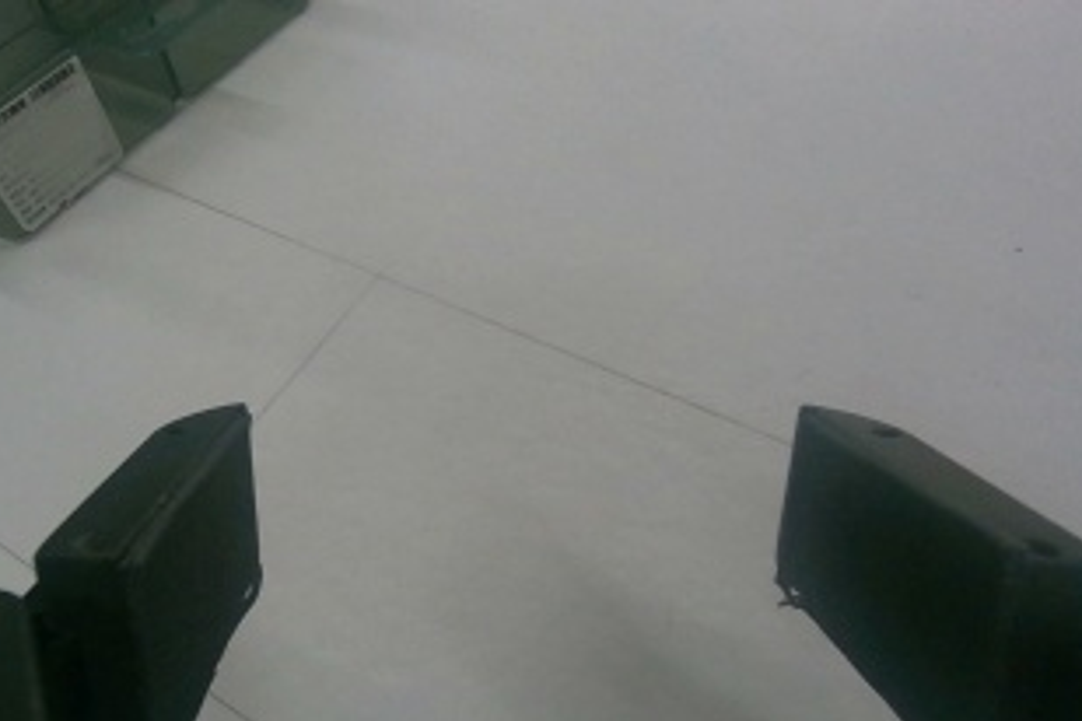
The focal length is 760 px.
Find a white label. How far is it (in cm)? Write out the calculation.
Pixel: (43, 148)
Endpoints: (18, 99), (83, 190)
Size in pixels = sqrt((83 - 18)^2 + (190 - 99)^2) = 112 px
Physical size: about 2.7 cm
Depth = focal length * physical size / size in pixels = 760 * 2.7 / 112 = 18.3 cm
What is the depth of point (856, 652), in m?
0.084
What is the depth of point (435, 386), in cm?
16.1
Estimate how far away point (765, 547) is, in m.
0.137
